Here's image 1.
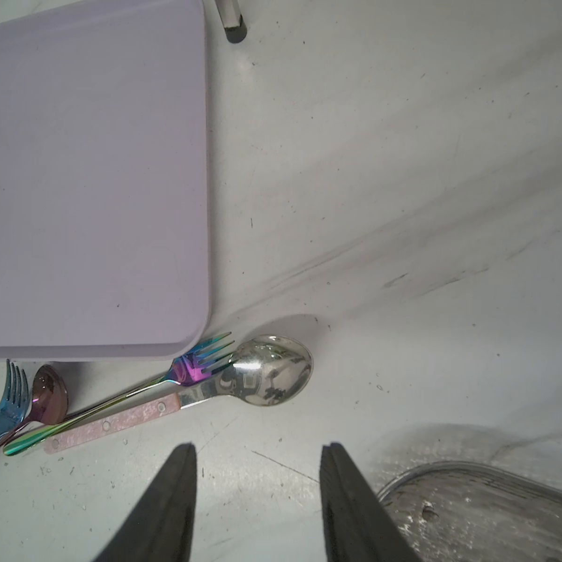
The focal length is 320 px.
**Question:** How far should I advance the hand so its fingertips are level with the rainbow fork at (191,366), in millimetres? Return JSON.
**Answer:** {"answer_mm": 107}

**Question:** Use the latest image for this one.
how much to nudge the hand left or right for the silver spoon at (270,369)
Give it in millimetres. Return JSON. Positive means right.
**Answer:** {"right_mm": 4}

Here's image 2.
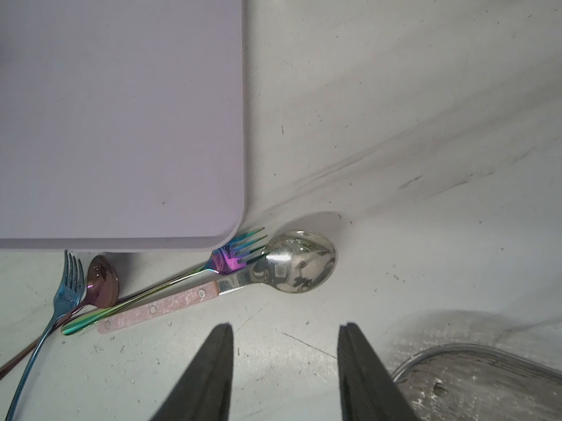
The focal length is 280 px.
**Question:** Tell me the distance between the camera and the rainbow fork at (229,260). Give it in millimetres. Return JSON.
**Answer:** {"answer_mm": 217}

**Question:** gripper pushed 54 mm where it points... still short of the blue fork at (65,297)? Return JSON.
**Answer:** {"answer": true}

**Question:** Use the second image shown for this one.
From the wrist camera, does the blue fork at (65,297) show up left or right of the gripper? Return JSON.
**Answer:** {"answer": "left"}

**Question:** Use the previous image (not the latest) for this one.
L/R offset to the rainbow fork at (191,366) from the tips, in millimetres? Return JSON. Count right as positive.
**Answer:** {"right_mm": -50}

